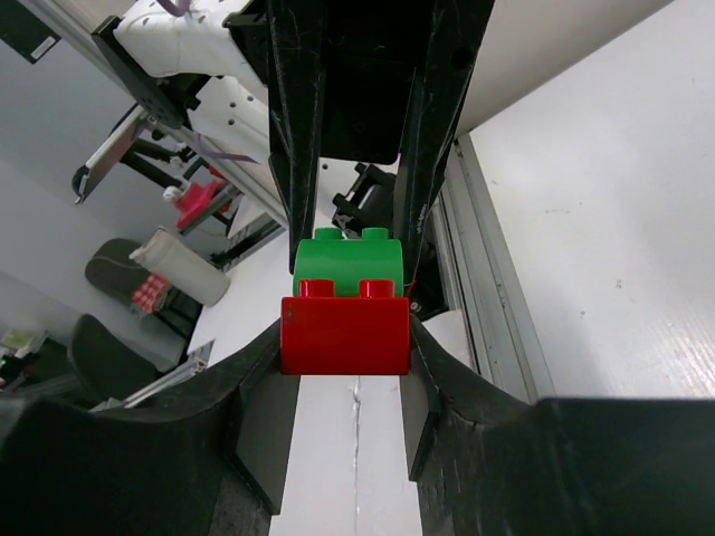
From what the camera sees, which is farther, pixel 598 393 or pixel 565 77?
pixel 565 77

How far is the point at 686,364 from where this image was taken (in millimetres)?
318

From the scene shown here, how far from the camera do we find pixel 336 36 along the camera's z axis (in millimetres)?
167

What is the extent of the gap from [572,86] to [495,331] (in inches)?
15.19

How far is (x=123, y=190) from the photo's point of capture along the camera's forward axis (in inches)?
106.59

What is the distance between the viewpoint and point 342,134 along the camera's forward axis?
199mm

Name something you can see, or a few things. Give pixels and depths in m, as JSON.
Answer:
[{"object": "red lego", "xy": [344, 335], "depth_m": 0.112}]

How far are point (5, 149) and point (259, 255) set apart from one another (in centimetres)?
232.2

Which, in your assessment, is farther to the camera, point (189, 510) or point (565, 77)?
point (565, 77)

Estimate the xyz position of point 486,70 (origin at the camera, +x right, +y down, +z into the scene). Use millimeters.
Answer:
(194, -316, 709)

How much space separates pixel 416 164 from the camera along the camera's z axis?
15.4 centimetres

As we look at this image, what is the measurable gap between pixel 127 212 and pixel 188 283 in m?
2.175

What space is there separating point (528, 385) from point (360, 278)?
0.320 meters

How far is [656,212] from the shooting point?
407 mm

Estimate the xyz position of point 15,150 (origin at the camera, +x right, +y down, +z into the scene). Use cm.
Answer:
(-194.0, -63.2, 238.6)

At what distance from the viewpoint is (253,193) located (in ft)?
2.654

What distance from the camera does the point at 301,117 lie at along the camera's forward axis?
148 millimetres

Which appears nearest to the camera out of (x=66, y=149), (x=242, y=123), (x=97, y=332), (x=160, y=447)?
(x=160, y=447)
